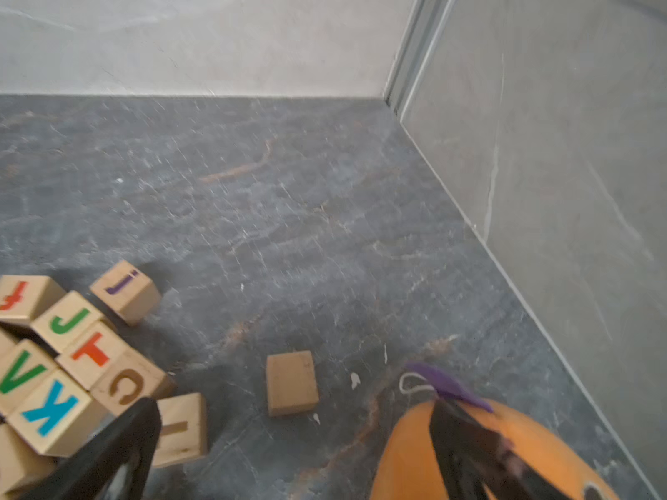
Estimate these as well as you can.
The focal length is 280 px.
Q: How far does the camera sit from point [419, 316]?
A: about 264 mm
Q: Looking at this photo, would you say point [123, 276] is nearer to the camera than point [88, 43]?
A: yes
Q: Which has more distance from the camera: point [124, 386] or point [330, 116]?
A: point [330, 116]
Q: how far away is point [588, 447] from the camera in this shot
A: about 235 mm
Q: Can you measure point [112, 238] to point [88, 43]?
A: about 269 mm
